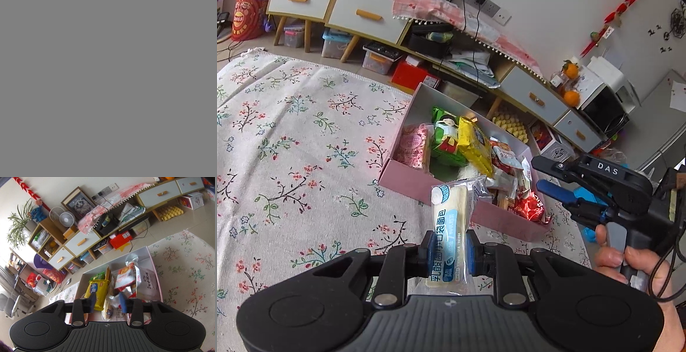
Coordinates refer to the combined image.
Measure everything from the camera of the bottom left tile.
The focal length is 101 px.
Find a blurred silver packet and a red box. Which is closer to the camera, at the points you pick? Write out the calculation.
Blurred silver packet: pixel (114, 300), depth ~ 21.2 cm
Red box: pixel (121, 239), depth ~ 97.1 cm
Comparison: 21.2 < 97.1
Answer: blurred silver packet
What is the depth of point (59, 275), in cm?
141.1
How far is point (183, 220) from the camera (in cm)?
66.0
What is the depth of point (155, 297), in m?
0.178
